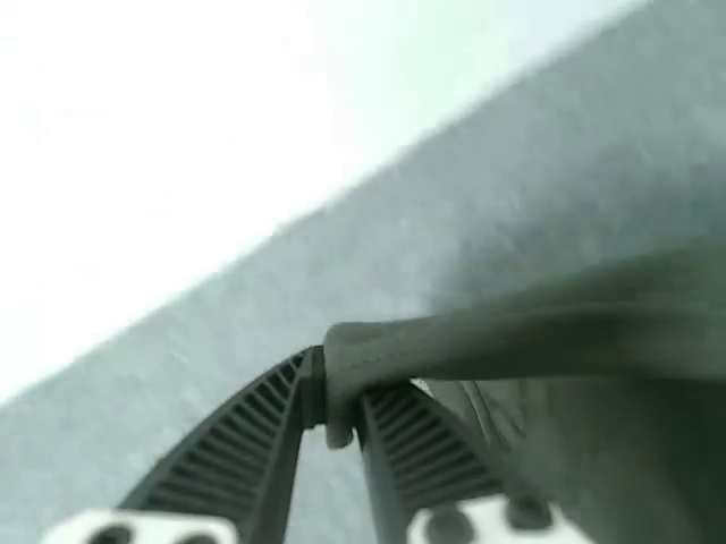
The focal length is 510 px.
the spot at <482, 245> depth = 13.0in.
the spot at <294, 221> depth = 15.9in.
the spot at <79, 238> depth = 15.4in.
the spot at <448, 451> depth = 3.7in.
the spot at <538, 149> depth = 13.2in.
